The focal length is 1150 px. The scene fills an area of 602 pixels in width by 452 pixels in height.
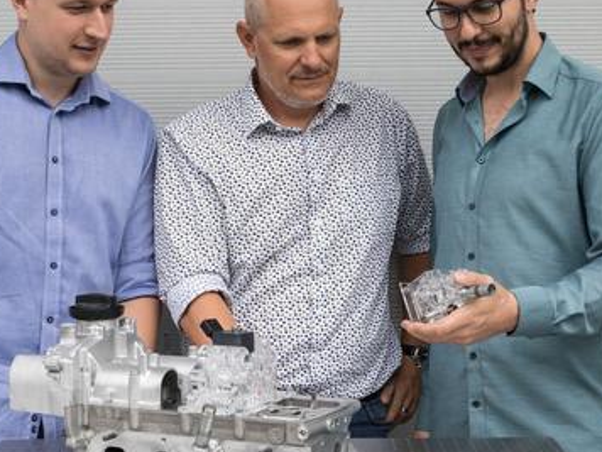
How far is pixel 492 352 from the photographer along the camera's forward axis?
2312 mm

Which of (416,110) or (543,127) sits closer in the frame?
(543,127)

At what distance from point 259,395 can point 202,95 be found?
1304 millimetres

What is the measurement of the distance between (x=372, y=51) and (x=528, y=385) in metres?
1.06

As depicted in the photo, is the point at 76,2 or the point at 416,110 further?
the point at 416,110

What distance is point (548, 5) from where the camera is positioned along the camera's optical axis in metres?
2.97

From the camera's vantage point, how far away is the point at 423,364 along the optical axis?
258 centimetres

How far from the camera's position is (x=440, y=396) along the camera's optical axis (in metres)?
2.41

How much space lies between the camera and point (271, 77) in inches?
93.3

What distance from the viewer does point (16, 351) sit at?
2.36 m

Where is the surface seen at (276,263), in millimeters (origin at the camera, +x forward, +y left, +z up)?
(2407, 52, -79)

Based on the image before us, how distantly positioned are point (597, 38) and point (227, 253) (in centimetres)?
120

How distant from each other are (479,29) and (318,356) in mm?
730

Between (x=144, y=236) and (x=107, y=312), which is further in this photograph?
(x=144, y=236)

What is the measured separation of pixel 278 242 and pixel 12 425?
2.18 ft

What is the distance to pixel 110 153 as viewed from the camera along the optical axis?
246 cm

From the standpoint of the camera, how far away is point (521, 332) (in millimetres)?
2068

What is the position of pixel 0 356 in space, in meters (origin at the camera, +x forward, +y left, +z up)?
(2.35, 0.62, -0.27)

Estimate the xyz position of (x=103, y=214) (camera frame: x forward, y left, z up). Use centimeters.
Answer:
(242, 42, 2)

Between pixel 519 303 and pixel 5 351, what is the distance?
3.45 feet

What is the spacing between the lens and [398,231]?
105 inches

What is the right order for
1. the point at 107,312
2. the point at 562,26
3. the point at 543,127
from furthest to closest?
the point at 562,26
the point at 543,127
the point at 107,312

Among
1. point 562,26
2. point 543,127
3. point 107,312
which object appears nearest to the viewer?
point 107,312
